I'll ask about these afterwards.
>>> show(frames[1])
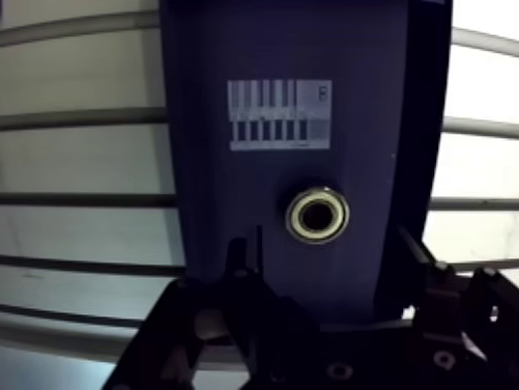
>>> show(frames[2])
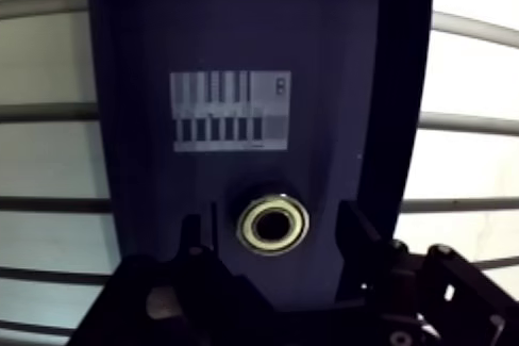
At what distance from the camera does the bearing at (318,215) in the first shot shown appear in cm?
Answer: Approx. 21.1 cm
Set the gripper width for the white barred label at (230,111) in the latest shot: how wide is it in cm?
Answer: Approx. 3.6 cm
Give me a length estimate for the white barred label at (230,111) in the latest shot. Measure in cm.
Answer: Approx. 5.0 cm
